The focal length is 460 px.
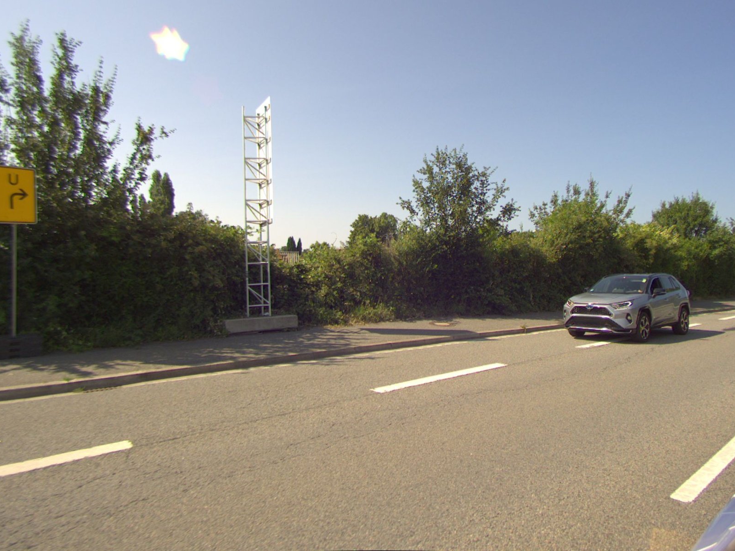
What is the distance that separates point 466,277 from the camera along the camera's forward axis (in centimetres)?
1579

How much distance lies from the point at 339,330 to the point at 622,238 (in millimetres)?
16331

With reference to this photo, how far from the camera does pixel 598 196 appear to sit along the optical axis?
21.2 m

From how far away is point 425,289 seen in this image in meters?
14.9

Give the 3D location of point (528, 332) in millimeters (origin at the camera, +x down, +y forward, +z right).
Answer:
(1564, 12887, 4625)

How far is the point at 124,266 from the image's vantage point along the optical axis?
9.58 m

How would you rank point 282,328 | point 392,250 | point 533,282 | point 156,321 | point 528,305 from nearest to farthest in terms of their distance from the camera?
point 156,321 → point 282,328 → point 392,250 → point 528,305 → point 533,282

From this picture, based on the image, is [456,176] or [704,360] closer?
[704,360]

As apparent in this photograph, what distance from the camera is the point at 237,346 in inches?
366

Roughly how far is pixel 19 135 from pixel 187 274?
12.7 feet

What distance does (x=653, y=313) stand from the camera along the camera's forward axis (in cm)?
1107

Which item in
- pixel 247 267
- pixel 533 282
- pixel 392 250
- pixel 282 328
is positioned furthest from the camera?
pixel 533 282

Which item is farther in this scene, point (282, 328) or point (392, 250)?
point (392, 250)

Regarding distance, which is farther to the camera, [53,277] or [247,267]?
[247,267]

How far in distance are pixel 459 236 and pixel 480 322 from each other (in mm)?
3255

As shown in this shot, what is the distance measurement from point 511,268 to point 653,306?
20.4 feet

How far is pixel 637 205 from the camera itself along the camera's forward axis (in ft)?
64.5

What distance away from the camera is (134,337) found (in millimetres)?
9245

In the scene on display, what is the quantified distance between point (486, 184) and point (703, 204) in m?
23.1

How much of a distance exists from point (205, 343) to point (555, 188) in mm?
18213

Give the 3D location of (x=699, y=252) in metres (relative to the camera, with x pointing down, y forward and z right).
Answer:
(-1.37, 28.01, 20.89)

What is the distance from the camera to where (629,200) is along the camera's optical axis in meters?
20.5

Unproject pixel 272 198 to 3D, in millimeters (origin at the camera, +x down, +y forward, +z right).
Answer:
(-1818, 11146, -2290)
